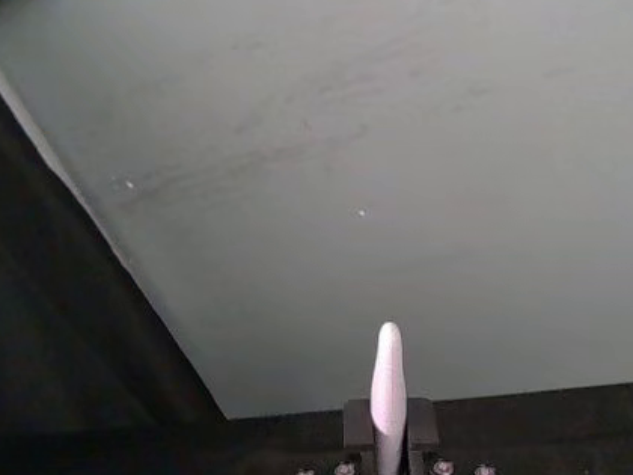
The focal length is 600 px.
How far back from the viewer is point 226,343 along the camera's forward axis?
3.129 ft

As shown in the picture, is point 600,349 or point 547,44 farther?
point 600,349

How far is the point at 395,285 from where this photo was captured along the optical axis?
0.775m

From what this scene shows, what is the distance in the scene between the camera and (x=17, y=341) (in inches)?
34.49

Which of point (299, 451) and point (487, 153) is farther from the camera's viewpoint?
point (487, 153)

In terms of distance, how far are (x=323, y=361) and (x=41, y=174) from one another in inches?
19.17

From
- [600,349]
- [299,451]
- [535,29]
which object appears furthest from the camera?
[600,349]

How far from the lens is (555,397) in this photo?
1.260 feet

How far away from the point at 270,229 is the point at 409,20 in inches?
13.30

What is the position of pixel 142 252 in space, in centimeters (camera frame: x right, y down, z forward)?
(-26.4, 2.2, 92.2)

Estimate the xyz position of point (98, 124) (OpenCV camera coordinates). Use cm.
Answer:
(-30.0, -15.7, 82.4)

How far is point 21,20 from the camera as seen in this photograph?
77.6 cm

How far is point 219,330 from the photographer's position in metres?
0.947

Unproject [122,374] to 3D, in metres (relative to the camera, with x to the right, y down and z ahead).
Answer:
(-0.298, 0.211, 0.949)

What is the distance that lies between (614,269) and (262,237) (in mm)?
440

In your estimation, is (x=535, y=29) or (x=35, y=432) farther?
(x=35, y=432)

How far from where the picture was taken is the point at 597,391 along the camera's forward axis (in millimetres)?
372

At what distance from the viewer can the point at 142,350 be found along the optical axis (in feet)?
3.087

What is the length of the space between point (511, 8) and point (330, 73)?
206mm

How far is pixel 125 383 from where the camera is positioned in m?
0.954

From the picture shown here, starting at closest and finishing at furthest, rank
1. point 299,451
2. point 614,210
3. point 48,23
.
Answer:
point 299,451
point 614,210
point 48,23

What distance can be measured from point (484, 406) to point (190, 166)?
528mm

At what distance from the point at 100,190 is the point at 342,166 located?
1.289 ft
